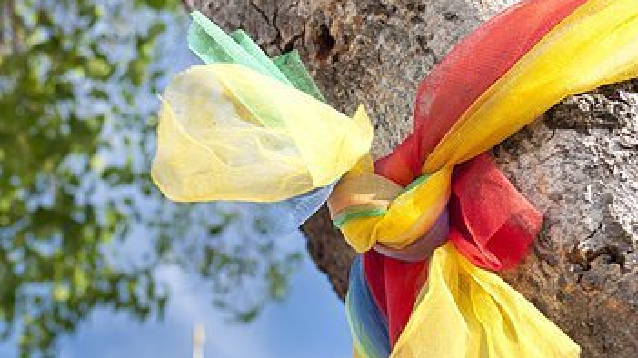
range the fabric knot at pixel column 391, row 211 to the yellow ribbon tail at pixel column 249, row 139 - 10.4 cm
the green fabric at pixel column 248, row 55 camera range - 116.6 cm
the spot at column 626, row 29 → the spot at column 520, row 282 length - 18.3 cm
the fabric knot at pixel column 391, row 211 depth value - 111.6 cm
